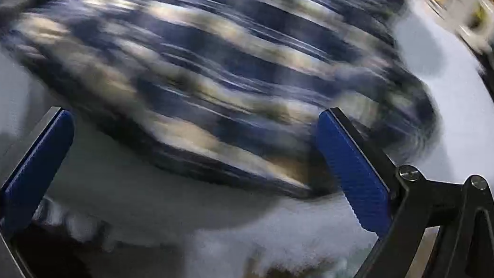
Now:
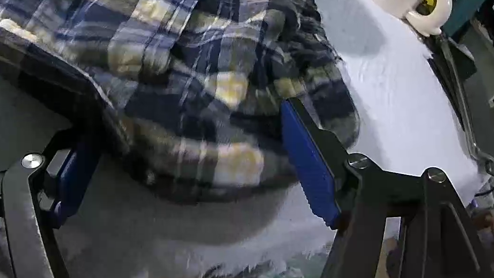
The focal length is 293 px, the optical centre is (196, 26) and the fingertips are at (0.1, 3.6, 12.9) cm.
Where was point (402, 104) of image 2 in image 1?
[461, 117]
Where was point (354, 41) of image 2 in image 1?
[423, 65]
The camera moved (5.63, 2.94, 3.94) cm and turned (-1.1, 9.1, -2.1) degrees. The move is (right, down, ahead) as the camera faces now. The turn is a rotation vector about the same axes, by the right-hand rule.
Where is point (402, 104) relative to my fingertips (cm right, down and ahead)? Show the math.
Match in image 1: (461, 117)
Lens distortion: too large to triangulate
Estimated depth ~ 18.1 cm
Right of the camera ~ 16.1 cm
Down from the camera ~ 6.1 cm
From the fingertips = (right, down, depth) - fingertips = (16.1, 6.1, 18.1) - (0.1, 3.6, 12.9) = (16.0, 2.5, 5.2) cm
Between the fingers? no
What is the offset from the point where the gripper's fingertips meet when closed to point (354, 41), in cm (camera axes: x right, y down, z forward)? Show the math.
Match in image 1: (423, 65)
Lens distortion: too large to triangulate
Estimated depth ~ 22.7 cm
Right of the camera ~ 13.7 cm
Down from the camera ~ 1.3 cm
From the fingertips = (right, down, depth) - fingertips = (13.7, 1.3, 22.7) - (0.1, 3.6, 12.9) = (13.6, -2.3, 9.8) cm
Between the fingers? no
